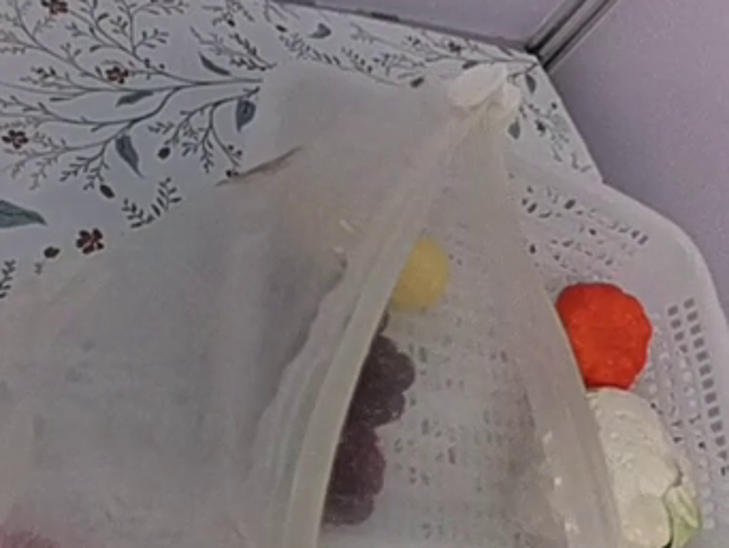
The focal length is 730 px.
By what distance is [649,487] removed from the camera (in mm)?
383

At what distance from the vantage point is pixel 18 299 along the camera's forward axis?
33.6cm

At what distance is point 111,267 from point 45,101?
0.127 meters

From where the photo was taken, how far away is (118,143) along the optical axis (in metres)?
0.418

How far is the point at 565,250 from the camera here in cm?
49.2

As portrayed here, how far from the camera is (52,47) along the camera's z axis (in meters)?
0.429

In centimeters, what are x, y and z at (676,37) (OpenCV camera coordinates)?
(31.6, -23.6, 66.1)

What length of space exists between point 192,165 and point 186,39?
116 millimetres

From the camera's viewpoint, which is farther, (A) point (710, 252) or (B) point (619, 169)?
(B) point (619, 169)

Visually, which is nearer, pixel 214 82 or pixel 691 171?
pixel 214 82

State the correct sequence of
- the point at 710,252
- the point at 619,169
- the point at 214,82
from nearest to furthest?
the point at 214,82 → the point at 710,252 → the point at 619,169

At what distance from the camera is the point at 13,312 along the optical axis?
33.0cm

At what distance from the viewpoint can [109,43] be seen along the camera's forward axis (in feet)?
1.492

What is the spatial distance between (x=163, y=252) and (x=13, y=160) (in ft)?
0.344

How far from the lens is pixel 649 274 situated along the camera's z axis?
503 mm

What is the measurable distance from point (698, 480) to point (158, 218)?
0.373m

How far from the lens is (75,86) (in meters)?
0.423

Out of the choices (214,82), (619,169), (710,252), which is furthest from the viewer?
(619,169)

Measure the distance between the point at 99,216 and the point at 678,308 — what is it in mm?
394

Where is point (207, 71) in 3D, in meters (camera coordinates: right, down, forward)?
(-0.107, -0.142, 0.486)

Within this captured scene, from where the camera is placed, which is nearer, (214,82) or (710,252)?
(214,82)

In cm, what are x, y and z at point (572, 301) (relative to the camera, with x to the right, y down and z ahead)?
(13.9, 1.8, 47.4)

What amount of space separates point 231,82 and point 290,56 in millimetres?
66
